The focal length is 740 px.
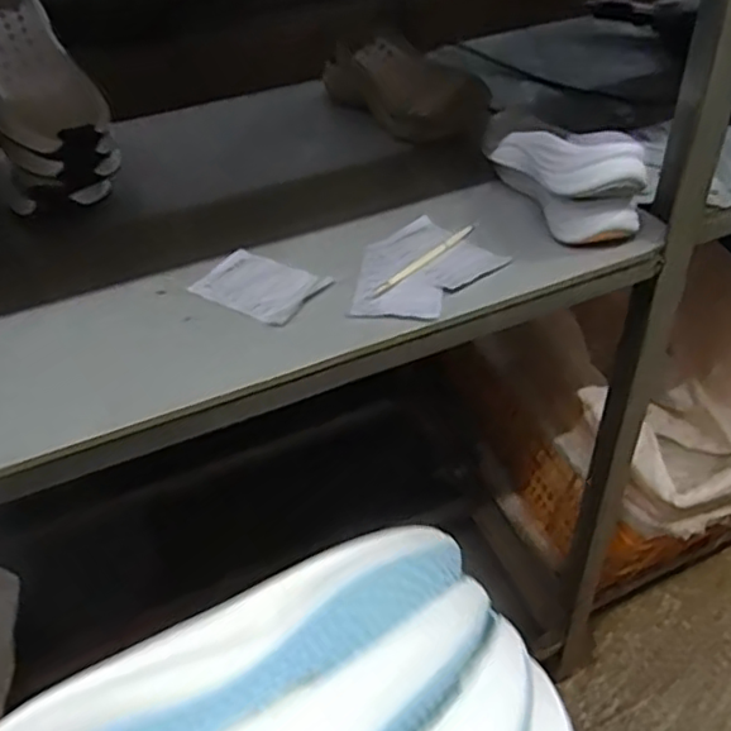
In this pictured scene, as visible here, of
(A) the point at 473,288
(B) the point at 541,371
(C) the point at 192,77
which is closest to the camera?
(A) the point at 473,288

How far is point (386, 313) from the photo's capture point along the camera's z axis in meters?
0.686

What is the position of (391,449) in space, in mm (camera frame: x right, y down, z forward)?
(55, 177, 1554)

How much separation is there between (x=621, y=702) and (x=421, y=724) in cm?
124.8

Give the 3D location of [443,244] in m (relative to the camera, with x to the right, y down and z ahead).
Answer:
(0.081, -0.125, 0.765)

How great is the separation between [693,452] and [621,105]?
0.808m

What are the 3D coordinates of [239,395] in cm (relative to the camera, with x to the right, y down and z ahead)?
(-10.8, 2.5, 63.1)

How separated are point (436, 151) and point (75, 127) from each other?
0.437m

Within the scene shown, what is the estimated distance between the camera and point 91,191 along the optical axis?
2.827 feet

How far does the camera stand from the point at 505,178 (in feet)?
2.872

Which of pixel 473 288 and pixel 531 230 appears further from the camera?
pixel 531 230

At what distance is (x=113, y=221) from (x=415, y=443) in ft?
2.799

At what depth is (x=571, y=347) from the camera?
4.154 feet

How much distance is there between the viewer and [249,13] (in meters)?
2.041

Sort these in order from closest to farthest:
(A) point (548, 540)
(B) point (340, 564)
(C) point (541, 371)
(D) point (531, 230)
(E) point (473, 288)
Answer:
(B) point (340, 564) → (E) point (473, 288) → (D) point (531, 230) → (C) point (541, 371) → (A) point (548, 540)

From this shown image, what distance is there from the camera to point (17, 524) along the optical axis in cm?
139.8

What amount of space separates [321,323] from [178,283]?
166 mm

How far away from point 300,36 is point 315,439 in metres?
1.197

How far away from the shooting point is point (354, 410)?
1.511 metres

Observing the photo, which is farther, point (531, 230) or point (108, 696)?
point (531, 230)

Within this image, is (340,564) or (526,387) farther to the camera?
(526,387)

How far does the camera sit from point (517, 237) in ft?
2.554

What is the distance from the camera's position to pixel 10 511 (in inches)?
54.29
